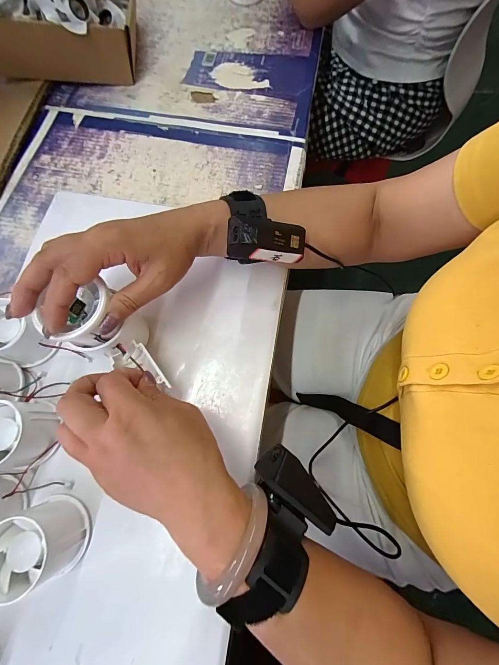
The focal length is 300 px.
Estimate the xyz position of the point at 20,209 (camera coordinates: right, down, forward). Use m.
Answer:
(-0.277, -0.151, 0.351)

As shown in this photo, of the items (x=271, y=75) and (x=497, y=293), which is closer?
(x=497, y=293)

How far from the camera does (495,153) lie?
0.199 meters

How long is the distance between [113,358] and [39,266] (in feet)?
0.315

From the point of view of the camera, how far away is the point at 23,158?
36.7cm

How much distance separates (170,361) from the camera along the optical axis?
30.3cm

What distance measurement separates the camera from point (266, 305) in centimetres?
31.7

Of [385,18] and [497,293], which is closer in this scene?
[497,293]

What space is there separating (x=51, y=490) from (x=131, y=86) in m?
0.510

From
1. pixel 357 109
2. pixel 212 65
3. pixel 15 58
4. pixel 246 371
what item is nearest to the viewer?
pixel 246 371

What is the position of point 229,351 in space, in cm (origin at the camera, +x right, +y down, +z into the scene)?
(-2.1, 1.8, 30.7)

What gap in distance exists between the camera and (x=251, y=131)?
0.387 metres

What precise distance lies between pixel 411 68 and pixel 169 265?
0.656 m

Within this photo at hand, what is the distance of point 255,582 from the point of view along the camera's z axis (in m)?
0.186

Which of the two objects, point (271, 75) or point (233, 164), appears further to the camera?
point (271, 75)

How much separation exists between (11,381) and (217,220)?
0.788 ft

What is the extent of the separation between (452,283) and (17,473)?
0.393 m

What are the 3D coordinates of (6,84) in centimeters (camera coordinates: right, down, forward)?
(-33.6, -34.5, 39.1)

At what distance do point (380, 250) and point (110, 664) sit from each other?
42.3cm

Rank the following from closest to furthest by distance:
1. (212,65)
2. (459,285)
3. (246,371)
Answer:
(459,285), (246,371), (212,65)

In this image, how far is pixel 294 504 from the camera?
0.222 m

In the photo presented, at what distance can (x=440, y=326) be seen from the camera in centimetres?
22.5

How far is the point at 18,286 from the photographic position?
0.702ft
